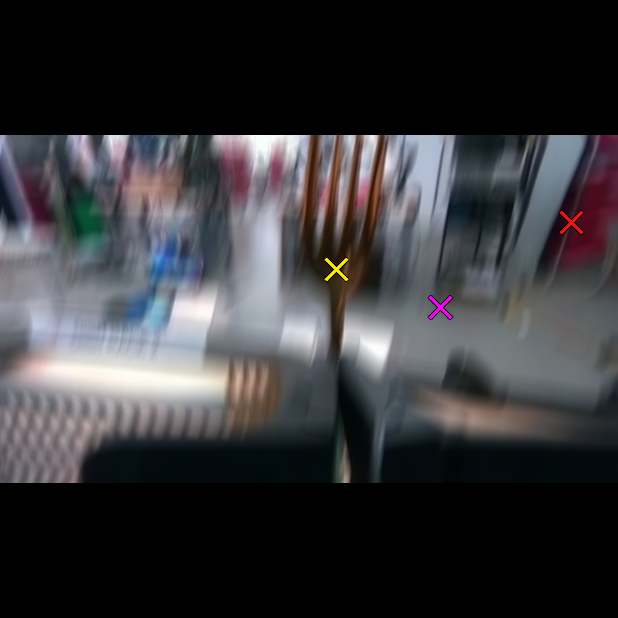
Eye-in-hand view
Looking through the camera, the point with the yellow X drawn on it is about 0.11 m away.
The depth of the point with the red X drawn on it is 3.31 m.
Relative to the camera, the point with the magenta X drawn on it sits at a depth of 2.87 m.
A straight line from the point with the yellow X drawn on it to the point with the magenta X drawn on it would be 3.01 m long.
